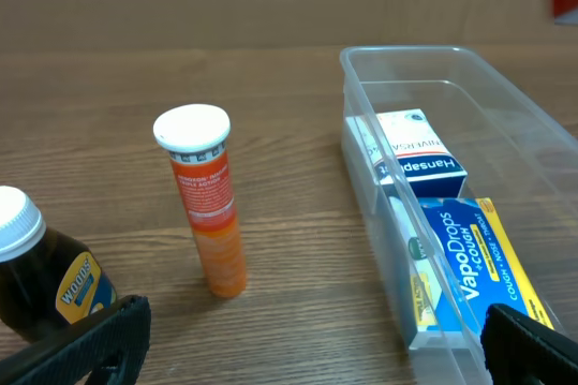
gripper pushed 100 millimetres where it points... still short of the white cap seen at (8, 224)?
no

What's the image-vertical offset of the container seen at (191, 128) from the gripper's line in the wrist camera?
30 millimetres up

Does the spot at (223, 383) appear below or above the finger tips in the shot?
below

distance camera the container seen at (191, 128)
around 154 millimetres

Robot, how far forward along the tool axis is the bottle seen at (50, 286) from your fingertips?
around 60 millimetres

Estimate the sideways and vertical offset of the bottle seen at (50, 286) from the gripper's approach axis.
129 millimetres to the left, 43 millimetres down

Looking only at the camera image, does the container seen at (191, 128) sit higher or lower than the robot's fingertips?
higher

